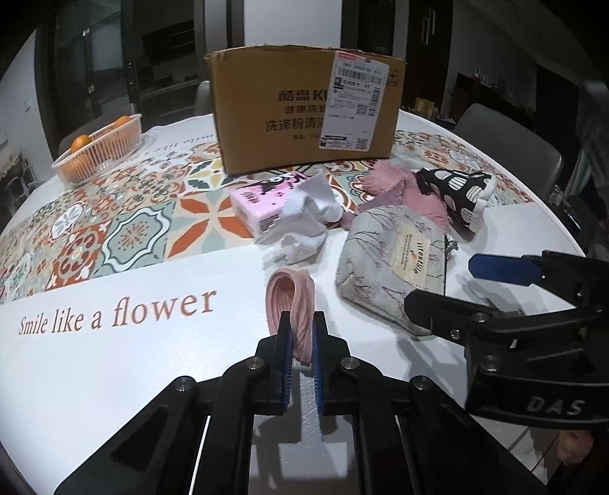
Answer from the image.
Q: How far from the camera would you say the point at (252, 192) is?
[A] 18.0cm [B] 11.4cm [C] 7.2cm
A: A
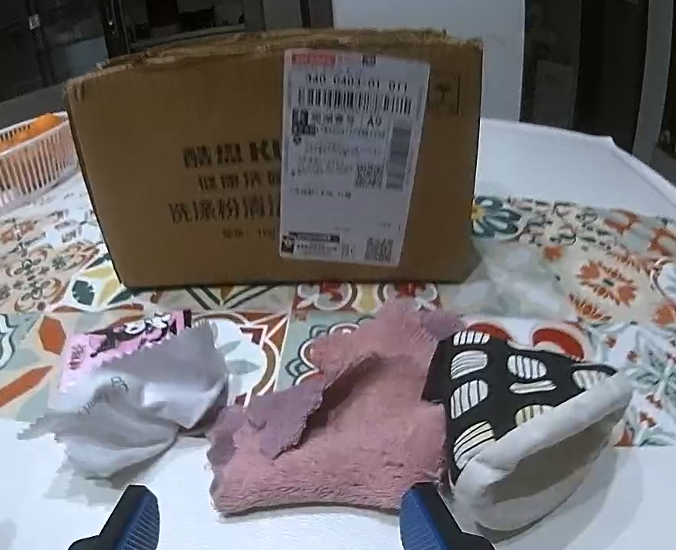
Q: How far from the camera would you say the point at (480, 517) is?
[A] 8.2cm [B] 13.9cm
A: B
